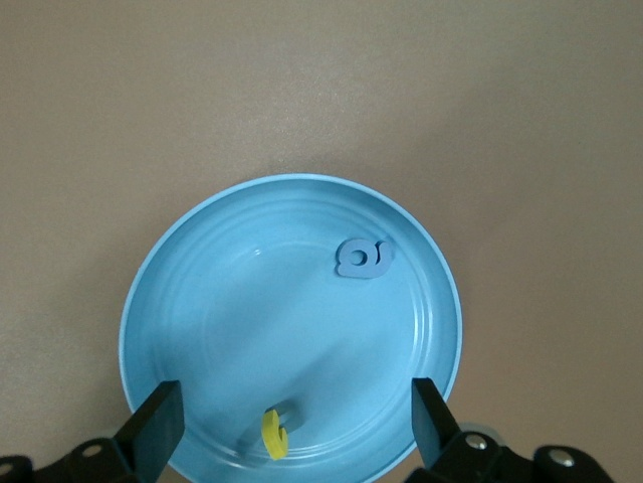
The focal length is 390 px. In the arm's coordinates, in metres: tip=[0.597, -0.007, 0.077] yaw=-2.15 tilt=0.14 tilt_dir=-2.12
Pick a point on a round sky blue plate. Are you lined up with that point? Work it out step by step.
Round sky blue plate: at (242, 311)
Where the gripper would land: (287, 324)
Gap right in the image ≈ -0.027 m
Gap up in the image ≈ 0.011 m
Image right, in the arm's axes = (cos(yaw), sin(yaw)) = (cos(-2.15), sin(-2.15)) = (-0.547, -0.837)
Image up, in the arm's axes = (-sin(yaw), cos(yaw)) = (0.837, -0.547)
Move = gap right × image right + gap up × image up = -0.027 × (-0.547, -0.837) + 0.011 × (0.837, -0.547) = (0.024, 0.017) m
New position = tip + move = (0.597, -0.007) + (0.024, 0.017) = (0.621, 0.010) m
Length of the move = √(0.024² + 0.017²) = 0.029 m
Lined up (within 0.02 m)? 0.029 ≥ 0.02, so no
